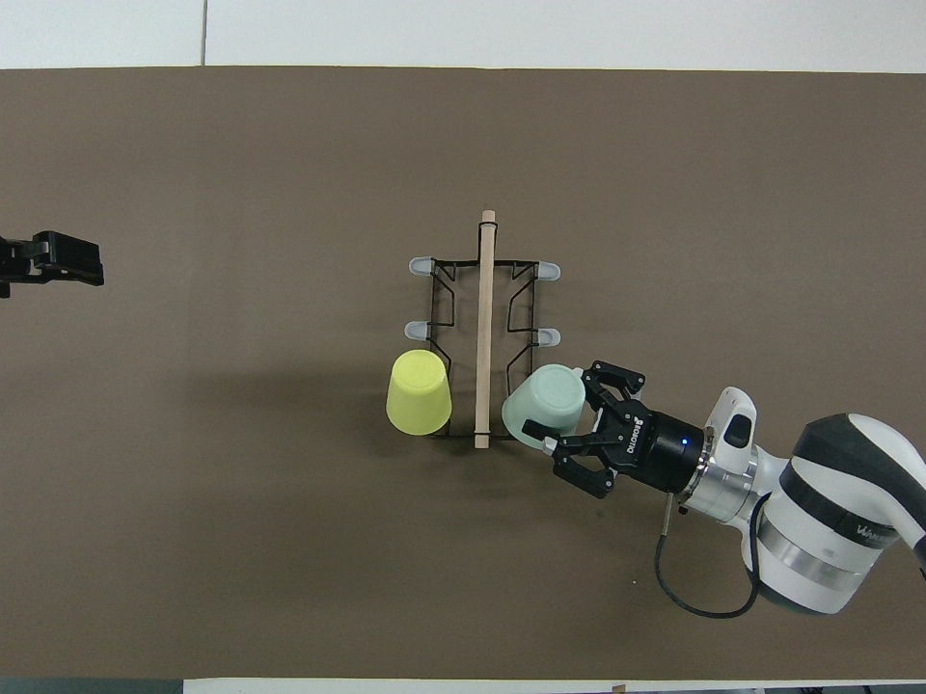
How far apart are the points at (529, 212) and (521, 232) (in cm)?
3.0
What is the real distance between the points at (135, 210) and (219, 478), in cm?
37.3
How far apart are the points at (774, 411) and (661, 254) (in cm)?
24.7
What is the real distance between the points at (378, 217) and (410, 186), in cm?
6.0
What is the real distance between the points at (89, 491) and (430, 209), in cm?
56.5
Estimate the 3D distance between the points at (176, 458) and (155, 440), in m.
0.034
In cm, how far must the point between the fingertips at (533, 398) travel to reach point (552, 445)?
5.7
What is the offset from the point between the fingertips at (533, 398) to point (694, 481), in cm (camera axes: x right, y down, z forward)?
15.5, 7.9, -4.2
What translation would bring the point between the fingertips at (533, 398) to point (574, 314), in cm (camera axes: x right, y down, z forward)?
6.7, -9.7, 16.5
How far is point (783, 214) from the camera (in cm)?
87.8
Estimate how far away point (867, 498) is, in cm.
51.5
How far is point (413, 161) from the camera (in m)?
0.888
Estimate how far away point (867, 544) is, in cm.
53.6
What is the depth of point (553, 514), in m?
0.837
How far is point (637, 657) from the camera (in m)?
0.813
